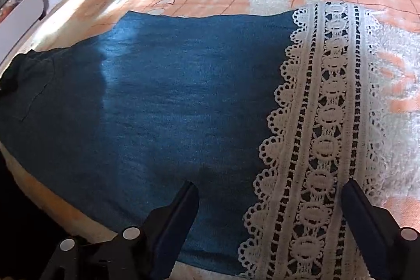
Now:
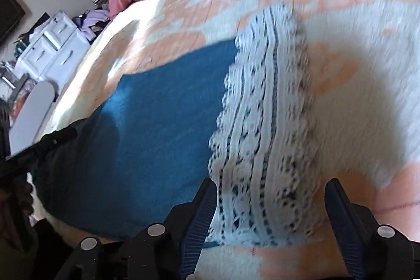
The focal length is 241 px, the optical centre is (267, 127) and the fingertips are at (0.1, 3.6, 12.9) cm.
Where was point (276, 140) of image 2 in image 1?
[361, 149]
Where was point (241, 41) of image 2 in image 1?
[302, 20]
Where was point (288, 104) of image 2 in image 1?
[371, 110]
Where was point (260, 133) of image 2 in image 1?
[340, 135]
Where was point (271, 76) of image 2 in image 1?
[351, 72]
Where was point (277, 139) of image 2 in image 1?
[362, 148]
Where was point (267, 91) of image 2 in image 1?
[347, 87]
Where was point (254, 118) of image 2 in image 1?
[331, 113]
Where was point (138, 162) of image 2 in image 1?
[133, 127]
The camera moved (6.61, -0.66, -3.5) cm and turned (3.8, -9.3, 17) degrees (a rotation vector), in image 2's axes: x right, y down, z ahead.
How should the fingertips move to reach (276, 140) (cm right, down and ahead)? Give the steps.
In image 1: (361, 149)
Lens distortion: small
Without the rotation = (361, 149) rotated by (-3.8, 9.3, -17) degrees = (415, 130)
Disparity in x = 415 - 276 = 139 px
Pixels from centre = 415 - 267 = 148 px
Depth = (focal length * move right - pixels from centre * move ahead) / disparity = (241 * 6.61 - 148 * (-3.5)) / 139 = (1593.01 - (-518)) / 139 = 2111.01 / 139 = 15.2 cm
Right of the camera = (x - centre x) * depth / focal length = (276 - 267) * 15.2 / 241 = 0.6 cm
Down from the camera = (y - centre y) * depth / focal length = (140 - 127) * 15.2 / 241 = 0.8 cm
Offset = (right, down, depth) - fingertips = (0.6, 0.8, 15.2) - (0.1, 3.6, 12.9) = (0.5, -2.8, 2.3) cm
Between the fingers? no
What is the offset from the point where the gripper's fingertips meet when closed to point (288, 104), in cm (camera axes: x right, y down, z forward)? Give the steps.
In image 1: (371, 110)
Lens distortion: small
Without the rotation = (371, 110) rotated by (-3.8, 9.3, -17) degrees = (412, 87)
Disparity in x = 412 - 288 = 124 px
Pixels from centre = 412 - 267 = 145 px
Depth = (focal length * move right - pixels from centre * move ahead) / disparity = (241 * 6.61 - 145 * (-3.5)) / 124 = (1593.01 - (-507.5)) / 124 = 2100.51 / 124 = 16.9 cm
Right of the camera = (x - centre x) * depth / focal length = (288 - 267) * 16.9 / 241 = 1.5 cm
Down from the camera = (y - centre y) * depth / focal length = (104 - 127) * 16.9 / 241 = -1.6 cm
Offset = (right, down, depth) - fingertips = (1.5, -1.6, 16.9) - (0.1, 3.6, 12.9) = (1.4, -5.2, 4.0) cm
Between the fingers? no
